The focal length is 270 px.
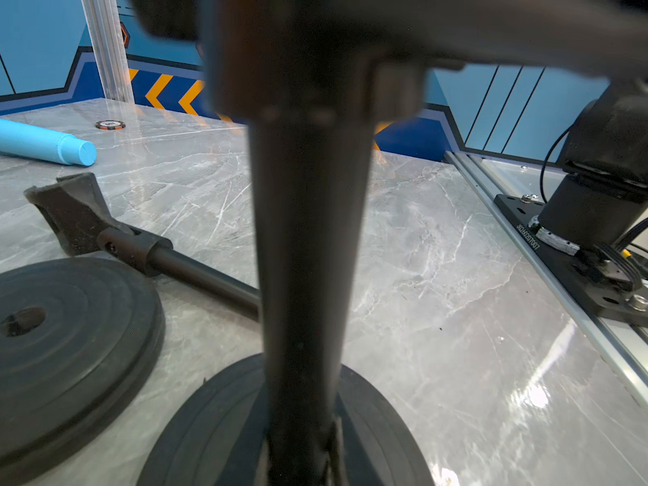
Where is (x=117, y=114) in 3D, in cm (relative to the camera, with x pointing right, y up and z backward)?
(-36.1, 20.9, -44.0)

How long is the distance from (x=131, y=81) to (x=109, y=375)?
70.7 cm

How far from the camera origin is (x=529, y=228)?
0.324 m

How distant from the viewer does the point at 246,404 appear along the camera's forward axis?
119 mm

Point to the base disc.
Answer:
(374, 438)

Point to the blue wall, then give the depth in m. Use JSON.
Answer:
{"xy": [25, 41], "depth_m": 0.405}

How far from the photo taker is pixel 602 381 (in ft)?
0.612

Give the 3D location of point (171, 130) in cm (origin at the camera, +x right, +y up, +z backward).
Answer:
(-25.1, 17.3, -42.2)

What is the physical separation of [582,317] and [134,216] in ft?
1.244

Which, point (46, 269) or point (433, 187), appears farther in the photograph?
point (433, 187)

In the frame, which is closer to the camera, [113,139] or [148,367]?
[148,367]

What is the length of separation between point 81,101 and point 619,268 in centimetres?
86.0

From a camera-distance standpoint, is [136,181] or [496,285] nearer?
[496,285]

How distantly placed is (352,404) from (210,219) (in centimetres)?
19.0

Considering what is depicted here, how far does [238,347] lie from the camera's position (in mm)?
153

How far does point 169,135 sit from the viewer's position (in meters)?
0.402

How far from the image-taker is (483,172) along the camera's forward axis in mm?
506

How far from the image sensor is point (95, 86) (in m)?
0.545

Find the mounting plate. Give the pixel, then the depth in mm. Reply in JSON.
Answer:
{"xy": [525, 229], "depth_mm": 326}

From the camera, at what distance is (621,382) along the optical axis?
0.192m
